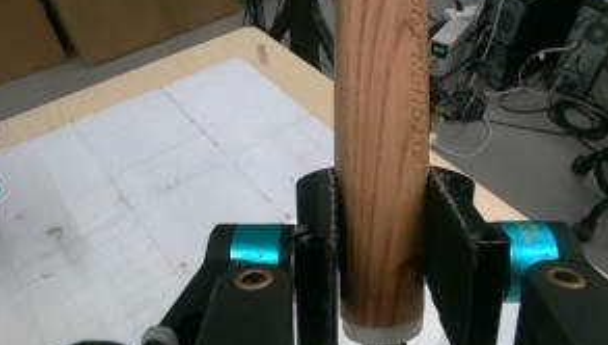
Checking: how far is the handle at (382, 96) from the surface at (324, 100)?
57 centimetres

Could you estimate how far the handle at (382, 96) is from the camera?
9 centimetres

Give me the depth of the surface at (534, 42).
156 centimetres

